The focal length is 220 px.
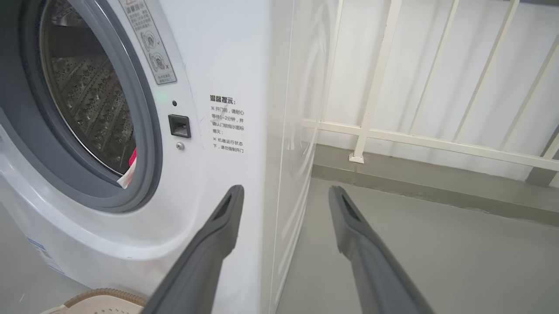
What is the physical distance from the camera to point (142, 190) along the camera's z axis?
28.0 cm

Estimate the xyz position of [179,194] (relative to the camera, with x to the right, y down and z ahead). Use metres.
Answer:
(-0.123, 0.024, 0.264)

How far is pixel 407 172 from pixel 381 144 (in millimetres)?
220

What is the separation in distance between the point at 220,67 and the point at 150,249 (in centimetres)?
30.6

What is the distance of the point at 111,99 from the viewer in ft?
1.878

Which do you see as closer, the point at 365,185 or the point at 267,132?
the point at 267,132

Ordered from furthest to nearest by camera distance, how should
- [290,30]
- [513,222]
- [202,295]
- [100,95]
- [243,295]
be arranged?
[513,222] > [100,95] > [243,295] > [290,30] > [202,295]

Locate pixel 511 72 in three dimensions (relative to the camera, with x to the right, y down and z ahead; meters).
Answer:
(0.979, -0.436, 0.838)

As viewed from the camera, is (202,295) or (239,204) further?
(239,204)

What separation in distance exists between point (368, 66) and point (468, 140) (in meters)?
0.594

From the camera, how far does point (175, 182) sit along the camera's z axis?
25.7 cm

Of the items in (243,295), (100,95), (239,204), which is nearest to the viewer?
(239,204)

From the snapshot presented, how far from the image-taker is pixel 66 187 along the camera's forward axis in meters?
0.344

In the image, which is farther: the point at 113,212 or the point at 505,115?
the point at 505,115

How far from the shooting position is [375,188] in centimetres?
103.6

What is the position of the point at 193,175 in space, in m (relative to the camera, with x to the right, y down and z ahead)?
(-0.097, 0.001, 0.241)

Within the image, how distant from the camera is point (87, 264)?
422 millimetres

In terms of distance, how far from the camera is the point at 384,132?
1.061m

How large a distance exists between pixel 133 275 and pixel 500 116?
1432 millimetres

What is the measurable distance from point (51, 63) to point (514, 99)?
1.525m

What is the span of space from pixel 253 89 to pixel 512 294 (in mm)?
914

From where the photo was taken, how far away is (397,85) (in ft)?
3.343

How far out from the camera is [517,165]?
1.032 metres
